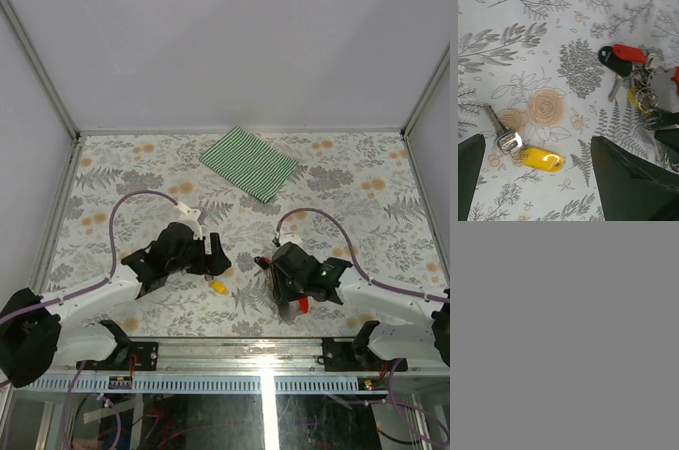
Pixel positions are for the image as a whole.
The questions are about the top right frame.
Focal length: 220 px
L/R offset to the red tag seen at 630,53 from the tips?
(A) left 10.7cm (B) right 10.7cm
(B) right 10.7cm
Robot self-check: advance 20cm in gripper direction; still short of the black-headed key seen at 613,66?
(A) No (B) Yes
(A) No
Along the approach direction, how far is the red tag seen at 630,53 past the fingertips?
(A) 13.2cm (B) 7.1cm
(A) 13.2cm
